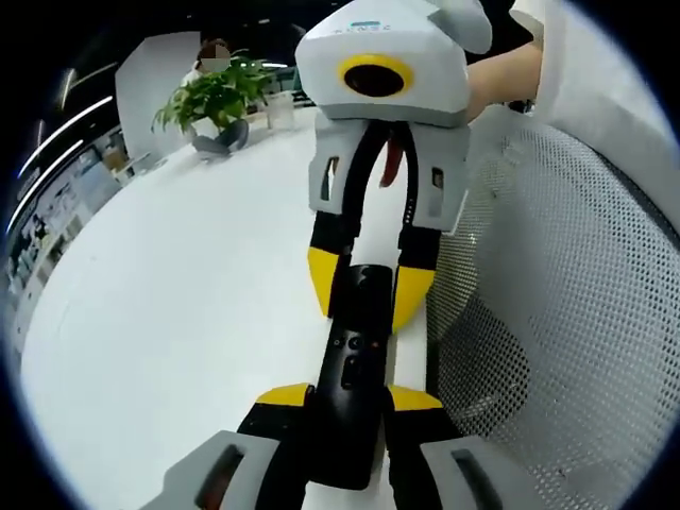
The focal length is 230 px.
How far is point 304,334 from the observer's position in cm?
15.7

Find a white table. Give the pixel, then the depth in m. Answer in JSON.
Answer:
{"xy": [181, 296], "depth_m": 0.176}

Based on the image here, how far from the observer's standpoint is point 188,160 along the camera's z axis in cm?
52.4

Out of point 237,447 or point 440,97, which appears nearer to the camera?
point 237,447

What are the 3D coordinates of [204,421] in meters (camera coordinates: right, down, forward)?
(-0.102, 0.103, 0.105)

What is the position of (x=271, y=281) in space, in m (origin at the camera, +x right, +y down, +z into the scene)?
(-0.070, 0.007, 0.190)

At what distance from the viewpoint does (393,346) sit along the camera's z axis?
0.488ft

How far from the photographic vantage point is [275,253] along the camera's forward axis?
21.4 centimetres

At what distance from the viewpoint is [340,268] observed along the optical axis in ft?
0.478

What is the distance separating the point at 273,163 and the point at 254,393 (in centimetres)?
40.9

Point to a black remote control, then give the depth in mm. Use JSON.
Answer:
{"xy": [355, 367], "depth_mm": 123}

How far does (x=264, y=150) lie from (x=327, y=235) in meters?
0.475

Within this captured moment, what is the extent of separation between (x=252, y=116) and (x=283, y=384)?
89.1 cm

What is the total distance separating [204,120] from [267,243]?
1.823 feet

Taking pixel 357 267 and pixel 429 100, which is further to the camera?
pixel 357 267

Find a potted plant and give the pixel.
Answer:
(219, 95)

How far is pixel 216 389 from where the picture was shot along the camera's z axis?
0.123 meters

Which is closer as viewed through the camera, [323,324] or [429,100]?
[429,100]

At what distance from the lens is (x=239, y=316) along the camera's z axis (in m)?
0.166

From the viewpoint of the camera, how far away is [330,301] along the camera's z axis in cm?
15.2
